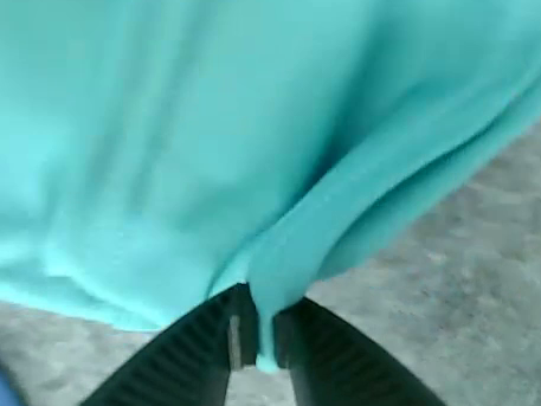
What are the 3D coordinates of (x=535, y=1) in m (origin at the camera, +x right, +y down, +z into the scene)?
(0.057, -0.043, 0.114)

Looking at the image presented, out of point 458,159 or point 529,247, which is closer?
point 458,159

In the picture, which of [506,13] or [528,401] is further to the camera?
[528,401]

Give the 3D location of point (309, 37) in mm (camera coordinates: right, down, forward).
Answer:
(9, -38, 124)

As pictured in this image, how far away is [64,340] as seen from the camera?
0.17m

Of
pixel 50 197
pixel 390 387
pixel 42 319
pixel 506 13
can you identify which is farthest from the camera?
pixel 42 319

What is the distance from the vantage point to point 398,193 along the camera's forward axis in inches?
5.19

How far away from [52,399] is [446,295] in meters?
0.13

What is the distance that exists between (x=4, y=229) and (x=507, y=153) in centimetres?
13.6

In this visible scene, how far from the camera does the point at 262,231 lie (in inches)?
5.55

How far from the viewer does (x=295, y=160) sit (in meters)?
0.14

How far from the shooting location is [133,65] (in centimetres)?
12.7

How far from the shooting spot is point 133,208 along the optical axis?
0.14m

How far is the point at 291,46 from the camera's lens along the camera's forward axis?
12.5 centimetres

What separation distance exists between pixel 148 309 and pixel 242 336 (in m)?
0.04

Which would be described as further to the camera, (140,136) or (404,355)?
(404,355)

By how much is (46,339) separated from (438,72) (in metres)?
0.14

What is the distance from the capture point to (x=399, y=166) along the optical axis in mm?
126

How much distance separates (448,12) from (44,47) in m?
0.09

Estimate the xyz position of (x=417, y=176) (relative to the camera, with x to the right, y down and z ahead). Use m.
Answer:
(0.036, -0.006, 0.130)

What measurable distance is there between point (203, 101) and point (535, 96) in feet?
0.26

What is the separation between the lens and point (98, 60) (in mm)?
127

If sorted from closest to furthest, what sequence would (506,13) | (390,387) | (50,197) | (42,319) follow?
(390,387)
(506,13)
(50,197)
(42,319)
